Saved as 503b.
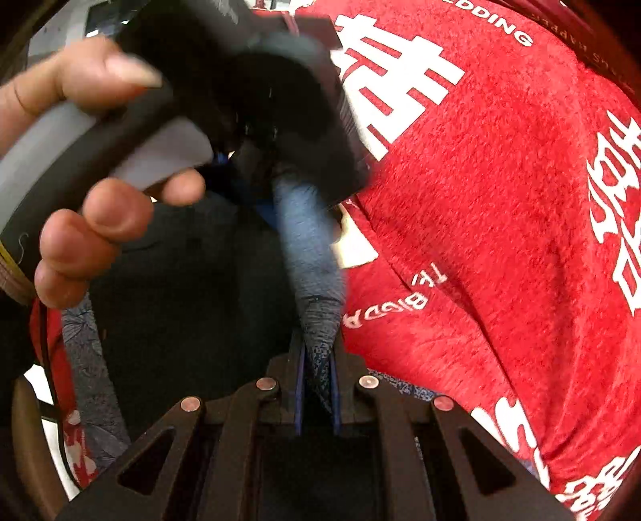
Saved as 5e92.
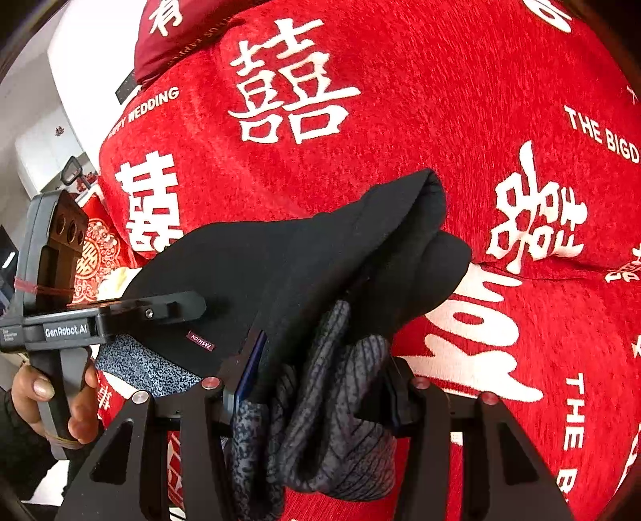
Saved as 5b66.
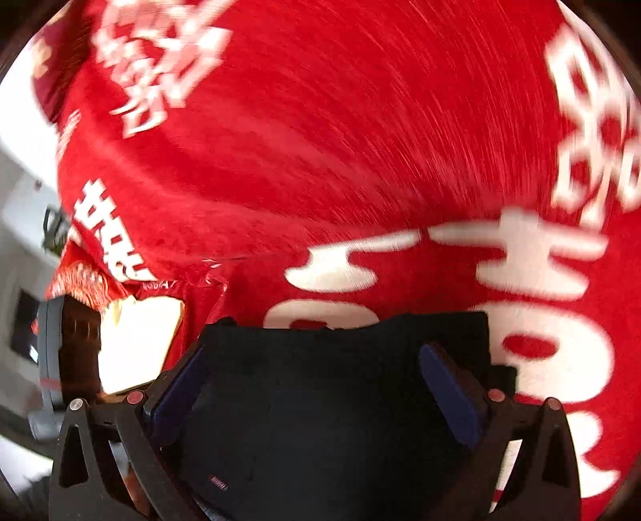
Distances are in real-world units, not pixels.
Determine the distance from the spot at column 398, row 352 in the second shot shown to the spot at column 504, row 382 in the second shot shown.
14 centimeters
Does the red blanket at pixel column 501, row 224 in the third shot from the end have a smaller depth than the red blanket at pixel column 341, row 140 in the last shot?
No
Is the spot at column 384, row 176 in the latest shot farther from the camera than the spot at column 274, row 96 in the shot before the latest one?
No
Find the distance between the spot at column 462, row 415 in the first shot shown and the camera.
5 centimeters
